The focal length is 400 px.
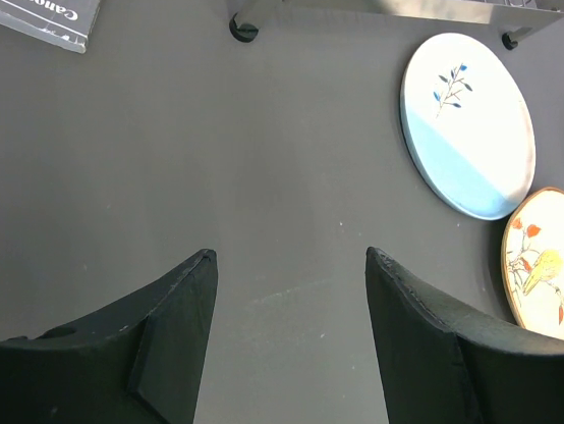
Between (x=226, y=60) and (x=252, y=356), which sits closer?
(x=252, y=356)

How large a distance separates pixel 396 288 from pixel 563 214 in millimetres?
480

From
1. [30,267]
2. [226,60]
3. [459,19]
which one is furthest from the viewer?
[459,19]

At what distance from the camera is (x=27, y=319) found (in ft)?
0.75

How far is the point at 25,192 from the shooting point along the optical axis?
0.24 meters

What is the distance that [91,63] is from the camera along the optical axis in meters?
0.27

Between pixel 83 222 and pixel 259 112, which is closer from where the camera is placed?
pixel 83 222

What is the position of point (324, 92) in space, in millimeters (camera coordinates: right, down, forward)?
(38, -106, 352)

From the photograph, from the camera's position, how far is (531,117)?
503mm

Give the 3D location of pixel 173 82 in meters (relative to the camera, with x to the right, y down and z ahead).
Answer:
(-0.079, -0.095, 0.290)

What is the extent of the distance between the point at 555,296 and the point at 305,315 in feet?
1.08

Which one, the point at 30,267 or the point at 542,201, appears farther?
the point at 542,201

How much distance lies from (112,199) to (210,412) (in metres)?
0.15

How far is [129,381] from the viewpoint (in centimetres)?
7.3

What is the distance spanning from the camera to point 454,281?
1.285 feet

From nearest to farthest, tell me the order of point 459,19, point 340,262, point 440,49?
1. point 340,262
2. point 459,19
3. point 440,49

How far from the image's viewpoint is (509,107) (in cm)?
46.5

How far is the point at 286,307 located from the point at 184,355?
0.20 meters

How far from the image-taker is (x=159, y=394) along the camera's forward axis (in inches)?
3.47

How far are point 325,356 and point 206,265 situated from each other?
0.21 metres

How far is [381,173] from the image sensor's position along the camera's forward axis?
0.37 meters

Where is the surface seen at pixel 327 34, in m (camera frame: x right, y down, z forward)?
(0.042, -0.165, 0.365)

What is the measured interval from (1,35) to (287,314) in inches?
10.39
